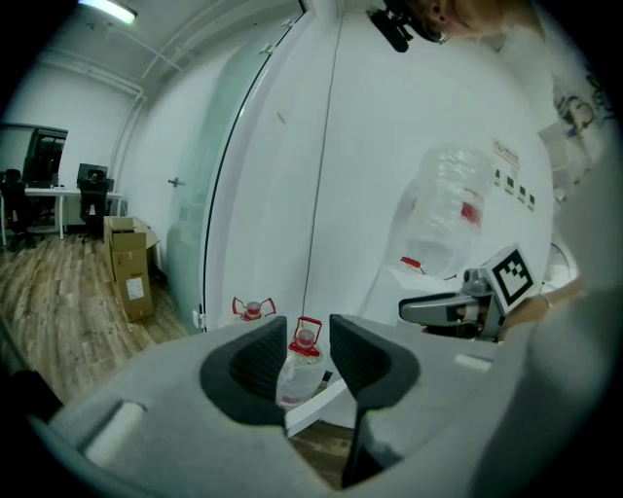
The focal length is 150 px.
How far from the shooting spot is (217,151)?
0.439 meters

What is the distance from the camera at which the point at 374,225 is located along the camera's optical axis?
60.9cm

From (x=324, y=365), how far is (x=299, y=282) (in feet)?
1.289

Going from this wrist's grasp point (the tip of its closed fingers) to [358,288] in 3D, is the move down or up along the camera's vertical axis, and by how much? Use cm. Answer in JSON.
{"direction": "down", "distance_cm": 14.5}

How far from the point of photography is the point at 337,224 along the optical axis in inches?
25.51

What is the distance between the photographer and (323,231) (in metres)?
0.666

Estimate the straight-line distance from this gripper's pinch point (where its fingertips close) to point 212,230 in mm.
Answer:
549

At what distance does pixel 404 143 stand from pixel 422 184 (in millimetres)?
310

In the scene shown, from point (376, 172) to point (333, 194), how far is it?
0.217m

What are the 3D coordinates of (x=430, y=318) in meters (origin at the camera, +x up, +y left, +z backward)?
(-0.096, -0.157, -0.150)

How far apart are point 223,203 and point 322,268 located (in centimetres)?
50.6

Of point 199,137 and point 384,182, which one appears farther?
point 199,137

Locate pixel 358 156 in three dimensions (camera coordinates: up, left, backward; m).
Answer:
(0.411, -0.218, -0.594)

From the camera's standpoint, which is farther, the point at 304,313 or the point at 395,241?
the point at 304,313

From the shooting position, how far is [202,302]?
548 millimetres

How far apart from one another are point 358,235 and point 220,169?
61.0 cm

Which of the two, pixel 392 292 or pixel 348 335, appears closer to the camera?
pixel 348 335

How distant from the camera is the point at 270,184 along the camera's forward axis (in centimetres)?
71.2

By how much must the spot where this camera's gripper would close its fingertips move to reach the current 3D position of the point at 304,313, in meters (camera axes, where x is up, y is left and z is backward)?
(-0.303, 0.043, -0.619)

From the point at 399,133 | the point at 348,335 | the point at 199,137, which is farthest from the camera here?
the point at 199,137

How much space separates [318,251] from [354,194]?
1.008ft

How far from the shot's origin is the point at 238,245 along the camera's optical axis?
63.7 centimetres

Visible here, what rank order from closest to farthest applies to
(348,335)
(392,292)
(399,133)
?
(348,335) < (392,292) < (399,133)

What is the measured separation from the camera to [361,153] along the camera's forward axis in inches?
23.20

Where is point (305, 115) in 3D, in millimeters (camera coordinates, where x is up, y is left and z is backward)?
(696, 31, -630)

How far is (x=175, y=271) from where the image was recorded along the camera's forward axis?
2.688 feet

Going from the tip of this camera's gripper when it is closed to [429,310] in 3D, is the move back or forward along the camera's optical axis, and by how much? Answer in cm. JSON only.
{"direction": "forward", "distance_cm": 4.1}
